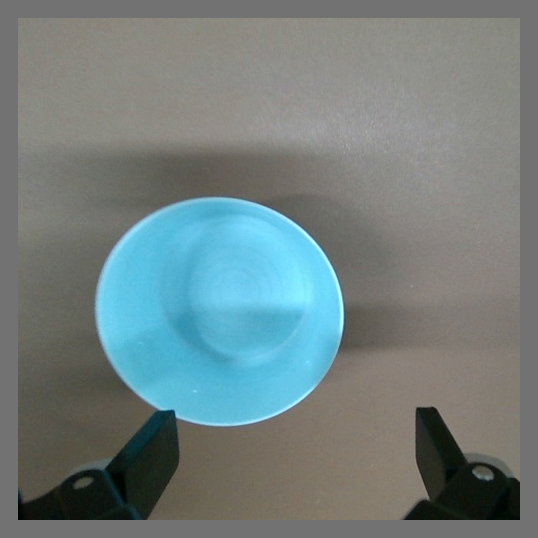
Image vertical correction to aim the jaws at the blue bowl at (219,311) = up
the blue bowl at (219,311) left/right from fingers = left by 5.1 centimetres
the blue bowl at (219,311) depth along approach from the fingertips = 8.2 centimetres
